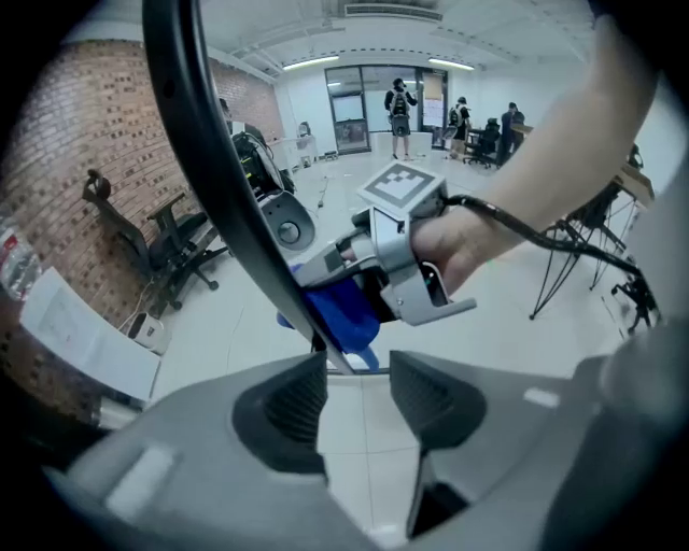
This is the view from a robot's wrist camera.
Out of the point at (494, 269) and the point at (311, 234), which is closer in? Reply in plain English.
The point at (494, 269) is closer to the camera.
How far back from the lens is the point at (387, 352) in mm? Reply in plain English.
Estimated at 547 mm.
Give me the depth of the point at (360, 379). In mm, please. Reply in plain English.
Somewhere near 497 mm.
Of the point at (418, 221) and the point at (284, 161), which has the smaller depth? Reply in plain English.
The point at (418, 221), I think.
